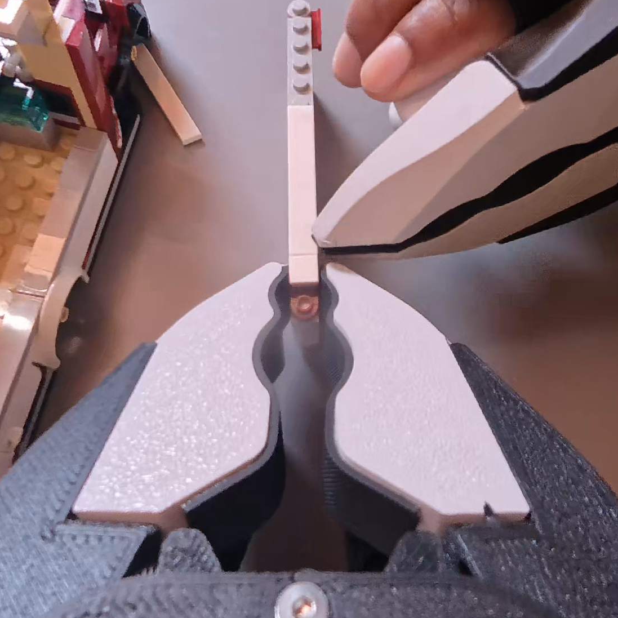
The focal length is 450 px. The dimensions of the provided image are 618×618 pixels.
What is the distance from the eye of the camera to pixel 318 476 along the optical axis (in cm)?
14.7

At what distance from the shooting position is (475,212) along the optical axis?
0.121 m

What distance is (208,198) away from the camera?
0.169m

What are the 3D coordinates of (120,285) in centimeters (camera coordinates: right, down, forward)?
(-6.4, -0.8, 15.3)

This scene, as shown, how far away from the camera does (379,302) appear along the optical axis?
0.108 meters

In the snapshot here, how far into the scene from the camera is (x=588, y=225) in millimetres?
197

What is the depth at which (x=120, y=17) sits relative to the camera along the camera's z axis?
139 mm

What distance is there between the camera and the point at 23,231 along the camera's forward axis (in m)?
0.132

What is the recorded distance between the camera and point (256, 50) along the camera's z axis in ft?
0.634

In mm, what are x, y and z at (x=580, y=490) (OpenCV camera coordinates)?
(40, 27, 68)

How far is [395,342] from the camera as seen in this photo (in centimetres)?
9.6

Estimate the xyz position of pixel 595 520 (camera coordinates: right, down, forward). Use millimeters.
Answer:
(40, 29, 64)
